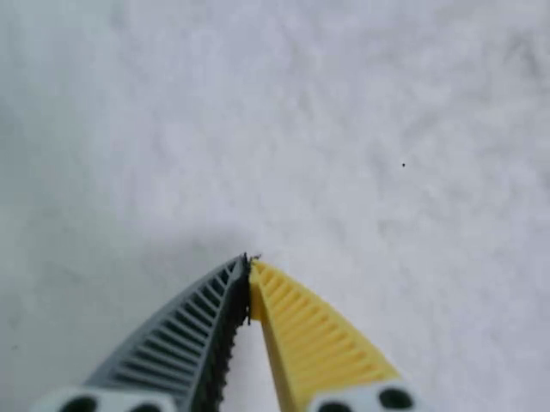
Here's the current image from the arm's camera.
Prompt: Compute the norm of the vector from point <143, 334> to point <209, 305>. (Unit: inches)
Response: 0.7 in

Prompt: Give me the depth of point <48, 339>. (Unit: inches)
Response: 5.4 in

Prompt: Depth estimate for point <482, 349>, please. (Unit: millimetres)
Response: 133 mm

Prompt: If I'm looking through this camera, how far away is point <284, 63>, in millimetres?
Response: 146 mm

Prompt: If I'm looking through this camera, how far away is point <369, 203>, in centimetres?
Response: 13.9 cm

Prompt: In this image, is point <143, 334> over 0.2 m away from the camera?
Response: no

